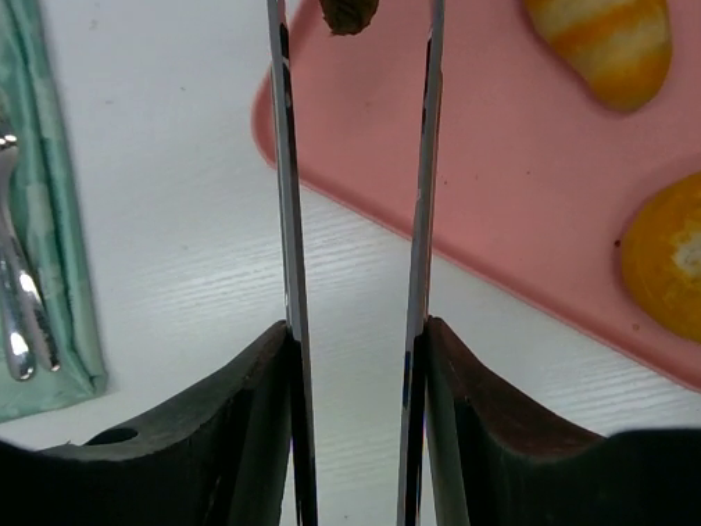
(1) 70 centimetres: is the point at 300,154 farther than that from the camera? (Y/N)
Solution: N.
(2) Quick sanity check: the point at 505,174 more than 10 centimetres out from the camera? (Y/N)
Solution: Y.
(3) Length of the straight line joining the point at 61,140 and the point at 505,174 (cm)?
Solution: 27.4 centimetres.
